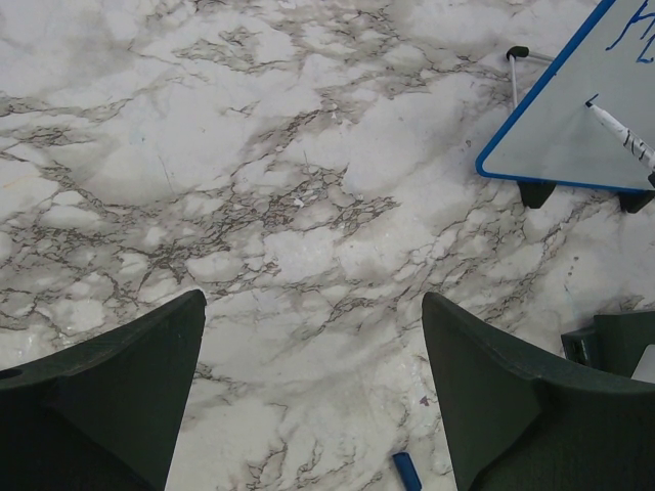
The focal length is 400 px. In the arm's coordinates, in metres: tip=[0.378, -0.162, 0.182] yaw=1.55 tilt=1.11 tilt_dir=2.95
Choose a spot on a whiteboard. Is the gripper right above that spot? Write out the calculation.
Whiteboard: pixel (551, 140)
Spot straight below the gripper: (253, 318)
Offset right in the picture ≈ 0.236 m
Offset up in the picture ≈ 0.148 m
Picture right, in the arm's axes = (cos(yaw), sin(yaw)) = (cos(1.55), sin(1.55)) = (0.021, 1.000)
Picture up, in the arm's axes = (-sin(yaw), cos(yaw)) = (-1.000, 0.021)
Move = offset right × picture right + offset up × picture up = 0.236 × (0.021, 1.000) + 0.148 × (-1.000, 0.021) = (-0.143, 0.239) m
New position = tip + move = (0.378, -0.162) + (-0.143, 0.239) = (0.235, 0.077) m
Distance to move = √((-0.143)² + 0.239²) = 0.279 m
Lined up (within 0.02 m)? 0.279 ≥ 0.02, so no
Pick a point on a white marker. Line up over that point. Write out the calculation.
White marker: pixel (636, 145)
Spot straight below the gripper: (253, 318)
Offset right in the picture ≈ 0.256 m
Offset up in the picture ≈ 0.121 m
Picture right, in the arm's axes = (cos(yaw), sin(yaw)) = (cos(1.55), sin(1.55)) = (0.021, 1.000)
Picture up, in the arm's axes = (-sin(yaw), cos(yaw)) = (-1.000, 0.021)
Move = offset right × picture right + offset up × picture up = 0.256 × (0.021, 1.000) + 0.121 × (-1.000, 0.021) = (-0.116, 0.259) m
New position = tip + move = (0.378, -0.162) + (-0.116, 0.259) = (0.262, 0.097) m
Distance to move = √((-0.116)² + 0.259²) = 0.284 m
Already lined up (within 0.02 m)? 0.284 ≥ 0.02, so no
